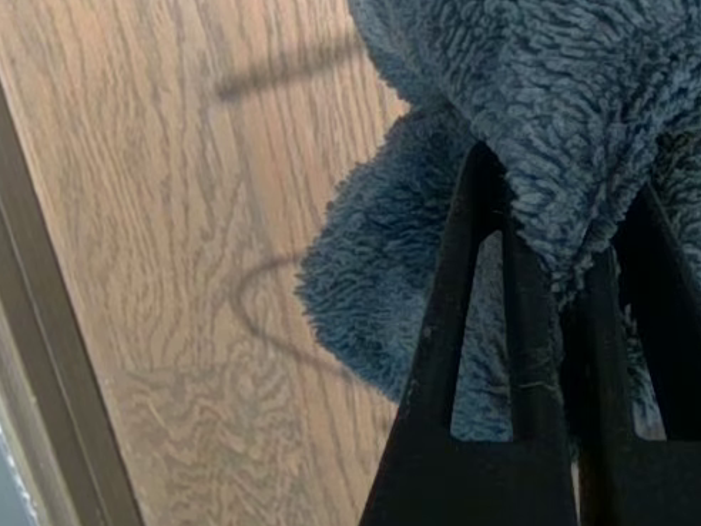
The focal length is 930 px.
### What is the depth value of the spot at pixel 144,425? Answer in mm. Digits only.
609

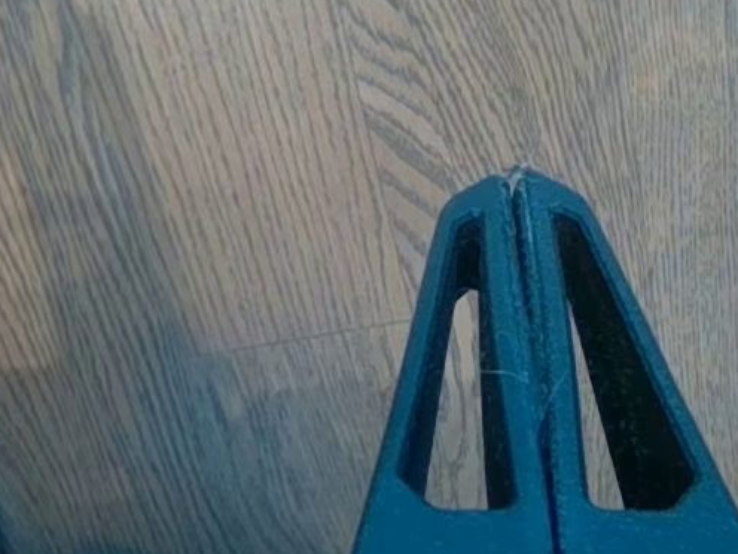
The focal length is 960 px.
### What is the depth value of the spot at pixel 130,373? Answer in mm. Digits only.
539

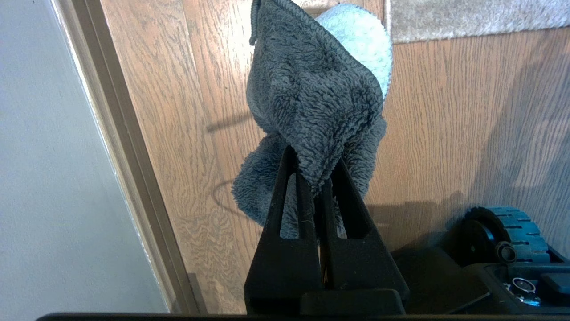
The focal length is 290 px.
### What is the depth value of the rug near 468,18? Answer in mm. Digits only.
401

